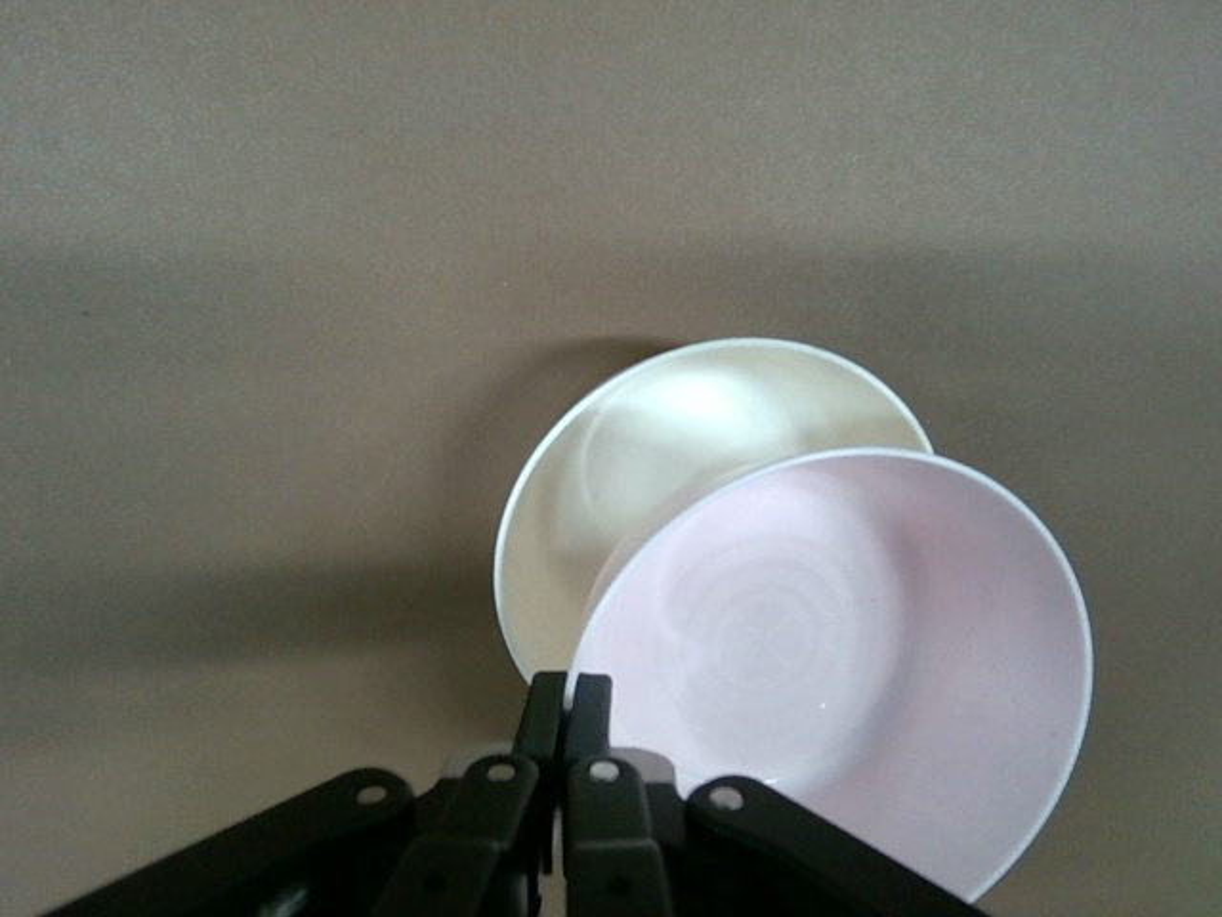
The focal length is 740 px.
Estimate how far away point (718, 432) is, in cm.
21.0
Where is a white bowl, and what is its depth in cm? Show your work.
Position in the image: (650, 461)
Edges: (495, 577), (855, 365)
Size in the image = √((855 - 495)² + (577 - 365)²) = 418 px
Physical size ≈ 11.4 cm
Depth = focal length · physical size / size in the image = 740 · 11.4 / 418 = 20.2 cm
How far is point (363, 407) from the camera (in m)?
0.201
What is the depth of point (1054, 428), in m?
0.236
